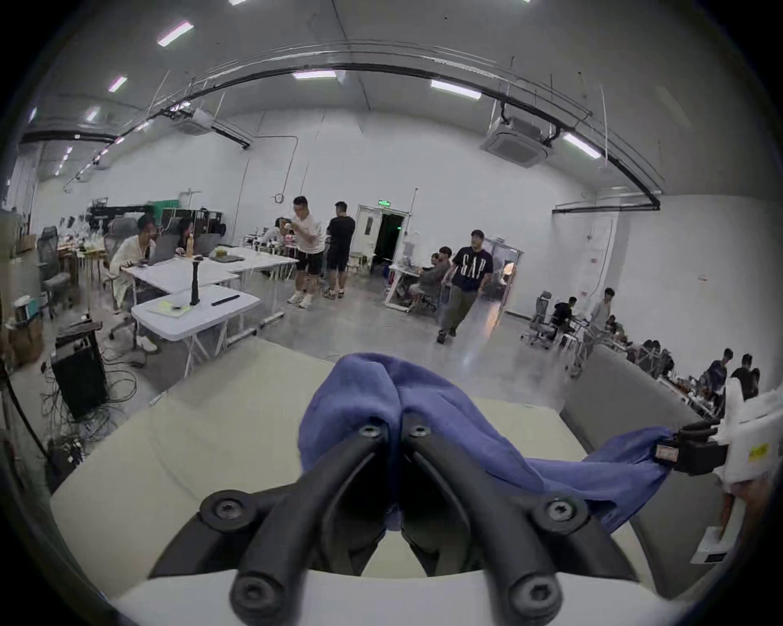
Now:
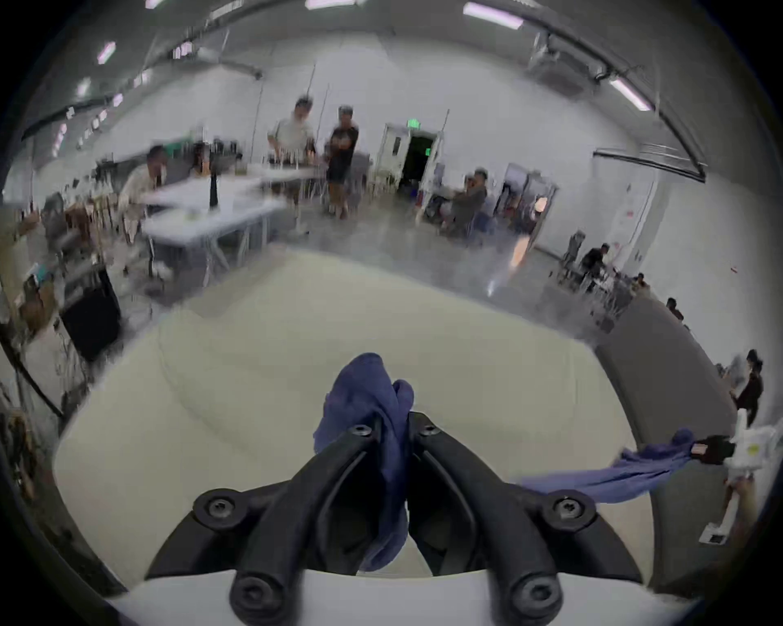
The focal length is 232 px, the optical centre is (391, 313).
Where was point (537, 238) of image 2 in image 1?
[507, 303]
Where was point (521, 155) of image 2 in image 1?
[485, 222]
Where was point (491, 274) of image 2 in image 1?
[465, 345]
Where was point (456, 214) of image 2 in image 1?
[425, 293]
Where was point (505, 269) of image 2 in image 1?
[480, 338]
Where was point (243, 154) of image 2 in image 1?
[226, 226]
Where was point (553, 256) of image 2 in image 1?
[524, 318]
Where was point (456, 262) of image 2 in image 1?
[426, 340]
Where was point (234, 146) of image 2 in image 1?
[219, 217]
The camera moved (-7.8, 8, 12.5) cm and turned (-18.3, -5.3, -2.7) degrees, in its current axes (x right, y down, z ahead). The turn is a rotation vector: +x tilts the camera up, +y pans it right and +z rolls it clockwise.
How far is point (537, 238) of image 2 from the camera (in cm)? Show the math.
Same point in image 1: (507, 303)
Lens distortion: too large to triangulate
Depth by eye ~ 597.4 cm
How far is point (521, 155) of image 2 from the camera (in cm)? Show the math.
Same point in image 1: (485, 222)
Lens distortion: too large to triangulate
Depth by eye ~ 473.1 cm
